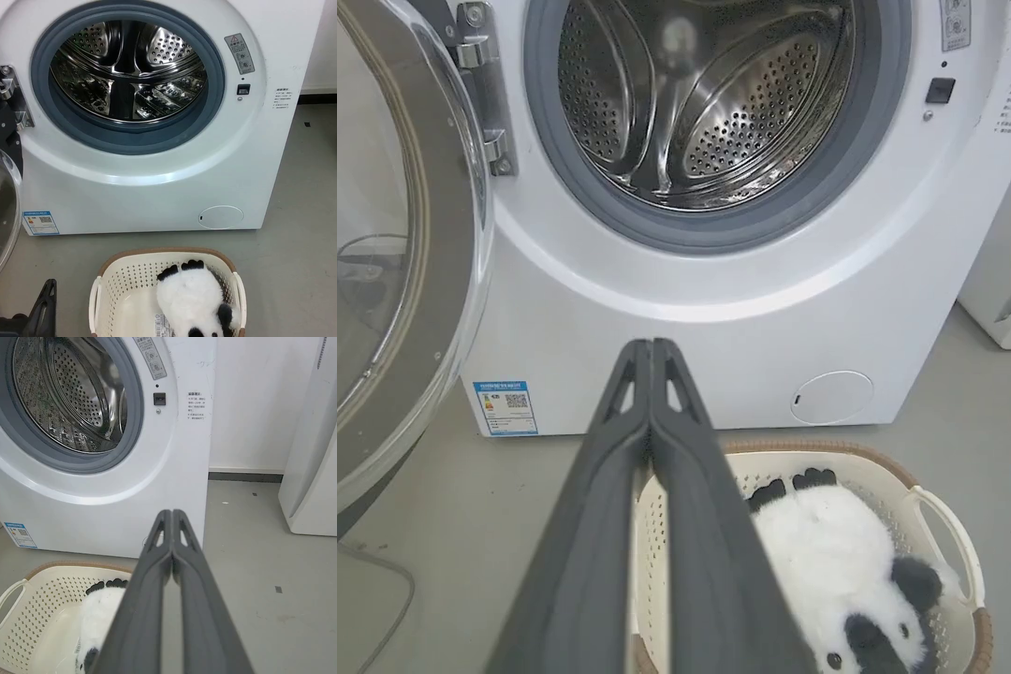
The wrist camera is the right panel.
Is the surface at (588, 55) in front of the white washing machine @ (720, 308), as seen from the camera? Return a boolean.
False
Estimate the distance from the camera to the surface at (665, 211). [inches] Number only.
19.6
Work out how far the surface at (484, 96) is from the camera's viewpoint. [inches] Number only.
15.4
